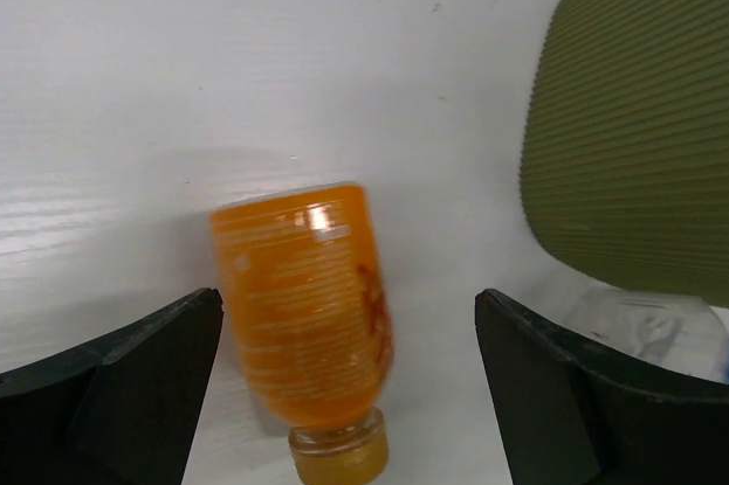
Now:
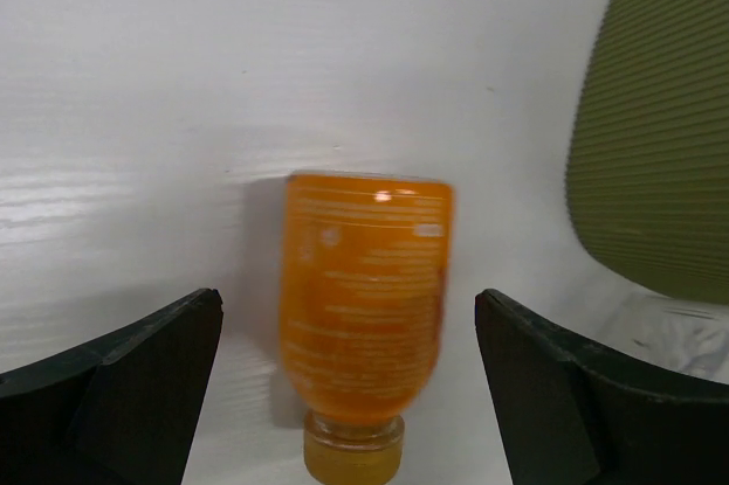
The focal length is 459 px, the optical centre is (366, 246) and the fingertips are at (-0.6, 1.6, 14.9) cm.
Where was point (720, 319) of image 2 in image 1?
[669, 308]
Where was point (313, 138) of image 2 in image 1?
[270, 152]
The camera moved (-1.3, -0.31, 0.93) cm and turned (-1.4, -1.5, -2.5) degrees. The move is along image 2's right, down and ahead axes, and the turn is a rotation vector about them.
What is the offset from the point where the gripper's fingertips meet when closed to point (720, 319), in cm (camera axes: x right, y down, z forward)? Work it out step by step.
In image 1: (669, 308)
Lens distortion: small
Corrected for the turn = (669, 308) rotated by (1.4, 1.5, 2.5) degrees = (683, 311)
Parallax in x = 683 − 720 = -37 px
Pixels from centre = 683 − 366 = 317 px
Depth = (focal length × move right − pixels from centre × move ahead) / parallax = (459 × (-1.3) − 317 × 0.93) / (-37) = (-596.7 − 294.81) / (-37) = -891.51 / (-37) = 24.1 cm
Right of the camera ≈ 18.9 cm
Down from the camera ≈ 3.9 cm
From the fingertips = (right, down, depth) − fingertips = (18.9, 3.9, 24.1) − (-0.6, 1.6, 14.9) = (19.5, 2.3, 9.2) cm
Between the fingers? no
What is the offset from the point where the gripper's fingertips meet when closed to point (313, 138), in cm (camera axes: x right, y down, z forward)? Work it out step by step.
In image 1: (270, 152)
Lens distortion: small
Corrected for the turn = (270, 152) rotated by (1.4, 1.5, 2.5) degrees = (286, 137)
Parallax in x = 286 − 313 = -27 px
Pixels from centre = 286 − 366 = -80 px
Depth = (focal length × move right − pixels from centre × move ahead) / parallax = (459 × (-1.3) − (-80) × 0.93) / (-27) = (-596.7 − (-74.4)) / (-27) = -522.3 / (-27) = 19.3 cm
Right of the camera = (x − centre x) × depth / focal length = (313 − 366) × 19.3 / 459 = -2.2 cm
Down from the camera = (y − centre y) × depth / focal length = (138 − 246) × 19.3 / 459 = -4.5 cm
From the fingertips = (right, down, depth) − fingertips = (-2.2, -4.5, 19.3) − (-0.6, 1.6, 14.9) = (-1.6, -6.1, 4.4) cm
Between the fingers? no
